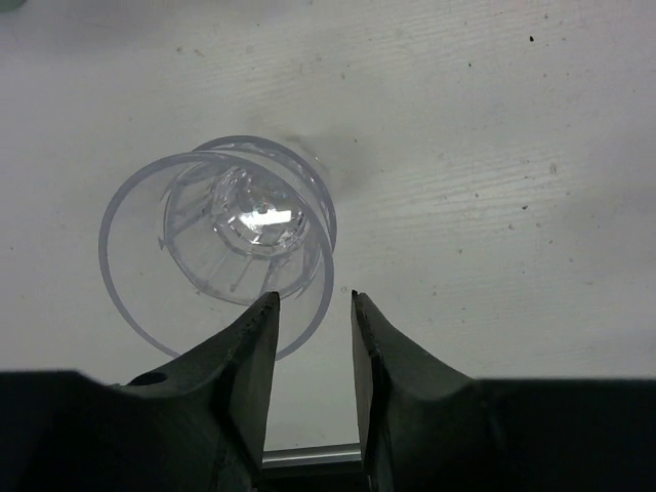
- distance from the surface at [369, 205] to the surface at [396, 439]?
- approx. 21.1 cm
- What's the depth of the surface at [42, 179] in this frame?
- approx. 28.0 cm
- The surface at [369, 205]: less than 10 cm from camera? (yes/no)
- no
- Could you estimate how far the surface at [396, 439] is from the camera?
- approx. 6.9 cm
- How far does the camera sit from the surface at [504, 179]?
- approx. 25.8 cm
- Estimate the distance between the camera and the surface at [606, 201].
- approx. 25.8 cm
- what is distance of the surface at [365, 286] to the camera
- approx. 29.3 cm
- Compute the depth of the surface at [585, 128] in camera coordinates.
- approx. 24.4 cm
